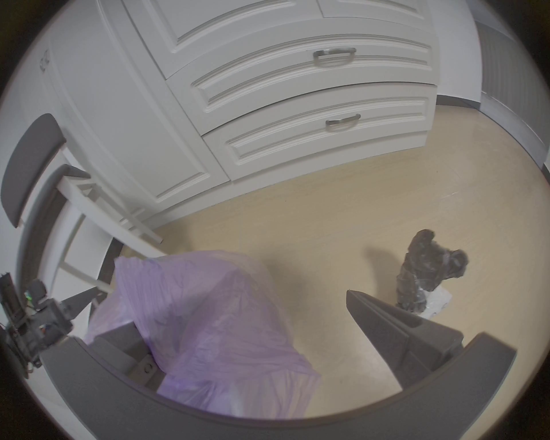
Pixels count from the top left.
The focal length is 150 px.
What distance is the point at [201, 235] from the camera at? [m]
about 0.516 m

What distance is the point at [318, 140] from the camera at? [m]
about 0.406 m

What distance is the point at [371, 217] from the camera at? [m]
about 0.343 m

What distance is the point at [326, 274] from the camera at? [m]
about 0.309 m

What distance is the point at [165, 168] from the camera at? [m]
about 0.420 m

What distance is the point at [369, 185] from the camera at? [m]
about 0.398 m

